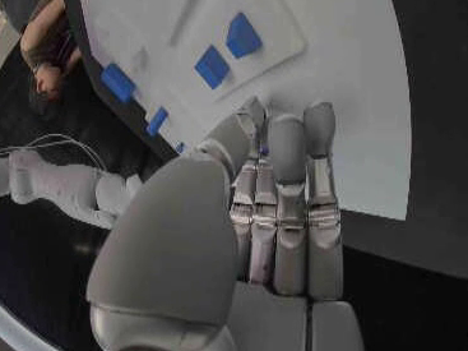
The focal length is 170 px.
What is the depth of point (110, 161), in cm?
117.5
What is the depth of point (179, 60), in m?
0.155
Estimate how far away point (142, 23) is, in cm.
13.7
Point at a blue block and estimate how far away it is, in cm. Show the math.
Location: (242, 38)
Opposite edges: (231, 23), (251, 53)
Apparent span = √((251 - 231)² + (53 - 23)²) = 36 px
Physical span ≈ 1.8 cm
Distance = focal length · physical span / apparent span = 170 · 1.8 / 36 = 8.5 cm
